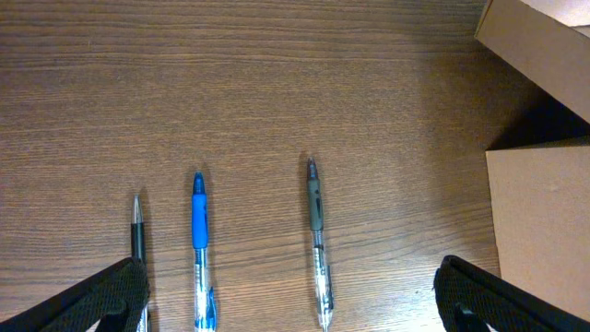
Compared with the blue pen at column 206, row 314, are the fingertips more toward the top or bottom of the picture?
top
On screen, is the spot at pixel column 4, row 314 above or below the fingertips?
below
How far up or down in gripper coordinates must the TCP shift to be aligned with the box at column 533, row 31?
up 66 mm
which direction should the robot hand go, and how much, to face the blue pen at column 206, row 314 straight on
left 69 mm, then down 131 mm
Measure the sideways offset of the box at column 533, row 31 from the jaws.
right 161 mm
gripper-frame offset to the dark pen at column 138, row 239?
left 118 mm, then down 75 mm, then forward 106 mm
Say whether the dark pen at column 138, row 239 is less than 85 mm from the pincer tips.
no
